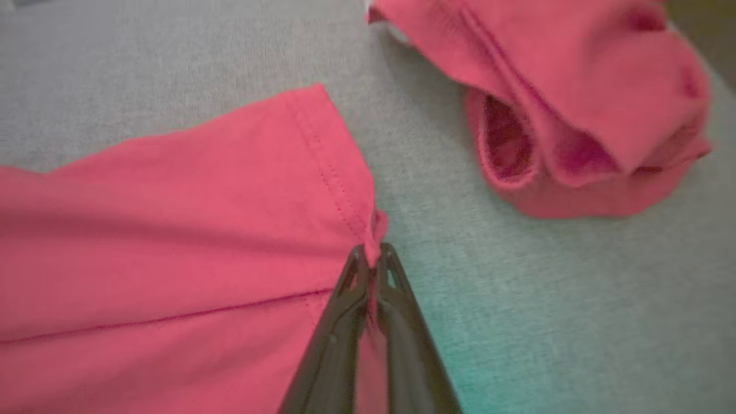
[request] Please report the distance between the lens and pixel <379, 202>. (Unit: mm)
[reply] 130 millimeters.
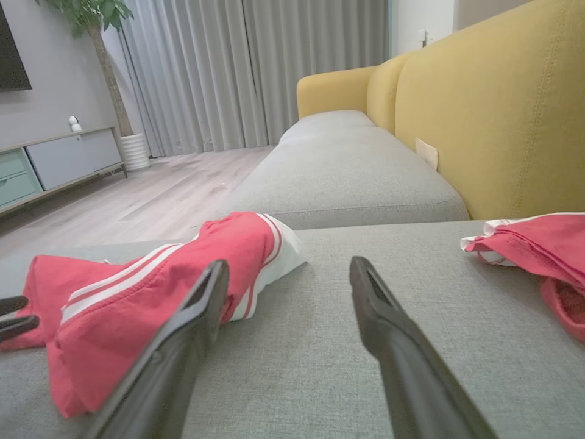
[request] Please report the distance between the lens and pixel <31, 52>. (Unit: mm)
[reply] 2383 millimeters.
